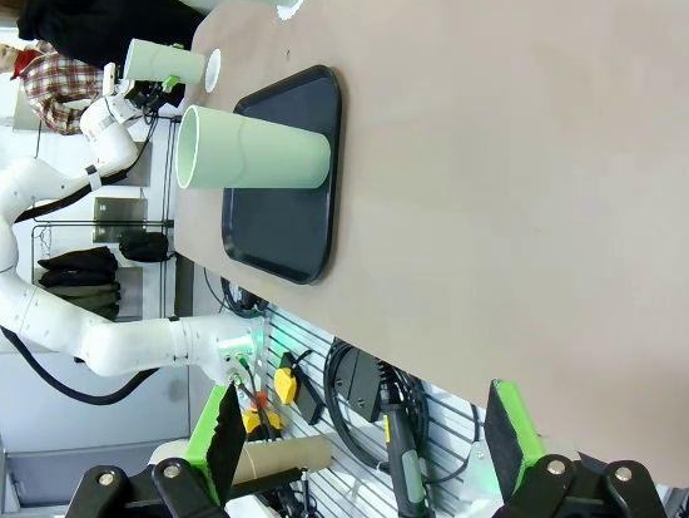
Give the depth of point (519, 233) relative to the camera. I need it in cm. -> roughly 30.9 cm
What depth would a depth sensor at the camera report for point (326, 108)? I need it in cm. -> roughly 51.3 cm
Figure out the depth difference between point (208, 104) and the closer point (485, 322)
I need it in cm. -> roughly 56.3 cm
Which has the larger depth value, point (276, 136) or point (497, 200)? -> point (276, 136)
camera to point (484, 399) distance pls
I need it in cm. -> roughly 33.3 cm
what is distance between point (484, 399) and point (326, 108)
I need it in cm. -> roughly 36.3 cm
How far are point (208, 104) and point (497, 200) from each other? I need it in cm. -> roughly 75.6 cm
